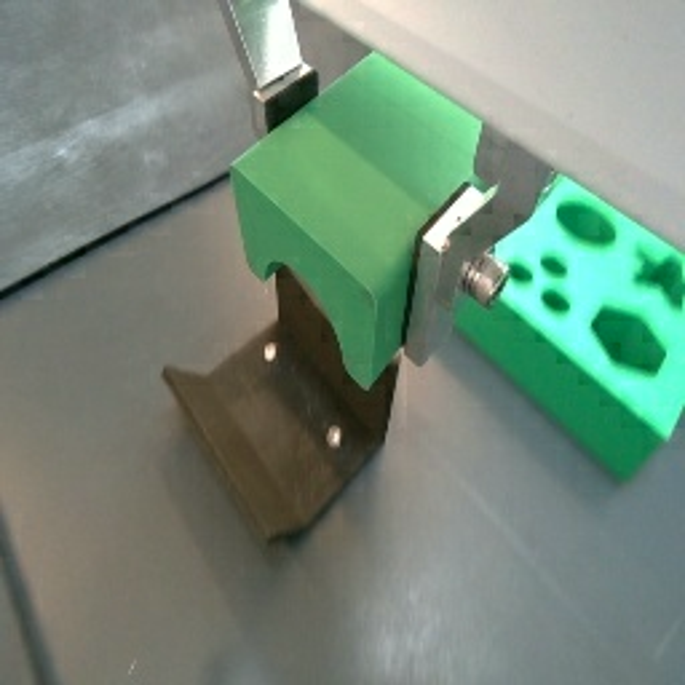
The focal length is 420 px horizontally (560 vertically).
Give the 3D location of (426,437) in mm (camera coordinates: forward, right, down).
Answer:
(310, 69, 53)

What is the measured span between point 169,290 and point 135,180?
105 mm

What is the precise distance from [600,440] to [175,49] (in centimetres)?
47.7

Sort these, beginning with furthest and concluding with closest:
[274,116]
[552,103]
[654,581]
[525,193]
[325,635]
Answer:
[654,581] > [325,635] > [274,116] > [525,193] > [552,103]

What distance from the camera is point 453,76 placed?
0.242 ft

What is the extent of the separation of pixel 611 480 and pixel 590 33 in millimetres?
311

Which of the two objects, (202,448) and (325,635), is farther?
(202,448)

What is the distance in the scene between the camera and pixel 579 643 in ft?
0.805

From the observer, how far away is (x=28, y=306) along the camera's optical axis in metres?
0.356

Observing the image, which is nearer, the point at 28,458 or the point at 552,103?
the point at 552,103

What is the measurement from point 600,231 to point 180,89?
42.8cm

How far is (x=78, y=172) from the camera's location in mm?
386

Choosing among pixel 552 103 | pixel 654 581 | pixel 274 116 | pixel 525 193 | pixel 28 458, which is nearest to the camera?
pixel 552 103

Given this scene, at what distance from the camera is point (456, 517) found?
281 millimetres

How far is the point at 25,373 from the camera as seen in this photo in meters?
0.323

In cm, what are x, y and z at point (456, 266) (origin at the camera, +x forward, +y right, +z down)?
(11.0, 3.2, -1.5)

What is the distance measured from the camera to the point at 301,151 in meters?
0.132

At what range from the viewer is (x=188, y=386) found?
0.288m

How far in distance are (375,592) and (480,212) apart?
0.680ft

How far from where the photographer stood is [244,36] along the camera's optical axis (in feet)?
0.422

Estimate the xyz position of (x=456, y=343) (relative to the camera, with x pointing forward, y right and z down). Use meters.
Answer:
(0.356, 0.104, 0.001)

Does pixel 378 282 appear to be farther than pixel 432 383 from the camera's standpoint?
No

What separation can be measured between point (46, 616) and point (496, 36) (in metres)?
0.304
